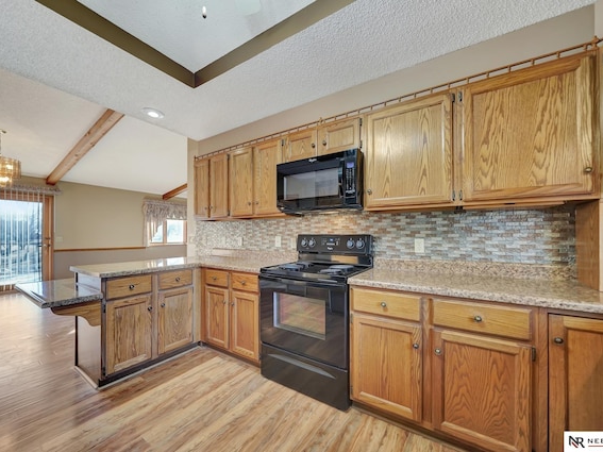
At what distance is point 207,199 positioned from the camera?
316 centimetres

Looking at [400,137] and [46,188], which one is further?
[46,188]

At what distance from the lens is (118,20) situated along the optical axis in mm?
1722

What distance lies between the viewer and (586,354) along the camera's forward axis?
1.13 m

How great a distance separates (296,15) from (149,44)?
44.5 inches

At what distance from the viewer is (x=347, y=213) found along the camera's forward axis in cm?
237

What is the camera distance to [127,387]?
205 cm

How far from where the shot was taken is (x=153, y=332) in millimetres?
2339

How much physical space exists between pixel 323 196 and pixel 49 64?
2278 millimetres

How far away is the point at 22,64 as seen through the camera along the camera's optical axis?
75.2 inches

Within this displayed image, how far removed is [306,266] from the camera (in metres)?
2.27

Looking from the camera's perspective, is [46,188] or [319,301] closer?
[319,301]

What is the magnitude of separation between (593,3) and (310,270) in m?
2.40

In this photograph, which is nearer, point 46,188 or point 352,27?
point 352,27

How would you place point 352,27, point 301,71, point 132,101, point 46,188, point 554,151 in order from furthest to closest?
1. point 46,188
2. point 132,101
3. point 301,71
4. point 352,27
5. point 554,151

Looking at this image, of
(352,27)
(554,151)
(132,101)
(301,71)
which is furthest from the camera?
(132,101)

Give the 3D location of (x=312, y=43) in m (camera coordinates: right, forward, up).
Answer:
(0.07, 1.78, 1.26)

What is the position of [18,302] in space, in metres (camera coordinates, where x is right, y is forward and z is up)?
(-4.84, 4.43, -1.31)

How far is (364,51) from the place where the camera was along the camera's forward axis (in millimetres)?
1887

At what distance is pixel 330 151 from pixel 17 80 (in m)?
3.58

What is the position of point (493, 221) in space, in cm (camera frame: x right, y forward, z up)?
(131, 176, 3)

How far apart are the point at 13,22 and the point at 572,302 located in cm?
333

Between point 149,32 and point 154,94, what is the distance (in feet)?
2.12
